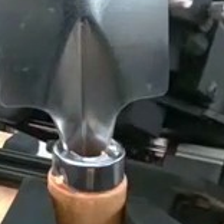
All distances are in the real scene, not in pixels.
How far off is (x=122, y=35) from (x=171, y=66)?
6.8 cm

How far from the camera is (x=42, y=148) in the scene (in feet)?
2.233

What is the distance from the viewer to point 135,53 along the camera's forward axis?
0.302 feet

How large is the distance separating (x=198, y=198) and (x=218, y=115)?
30 mm

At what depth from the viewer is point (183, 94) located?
161 millimetres

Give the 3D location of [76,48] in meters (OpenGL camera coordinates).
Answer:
(-0.007, 0.012, -0.088)

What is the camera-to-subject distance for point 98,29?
0.291ft

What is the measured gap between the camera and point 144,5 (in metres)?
0.092

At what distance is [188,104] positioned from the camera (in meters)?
0.164

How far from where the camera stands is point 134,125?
163mm

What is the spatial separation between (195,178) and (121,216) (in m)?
0.067

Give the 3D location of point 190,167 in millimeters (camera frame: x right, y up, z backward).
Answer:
(26, -19, -159)

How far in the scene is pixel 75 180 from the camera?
0.091 metres

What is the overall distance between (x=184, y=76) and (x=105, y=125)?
0.072 m

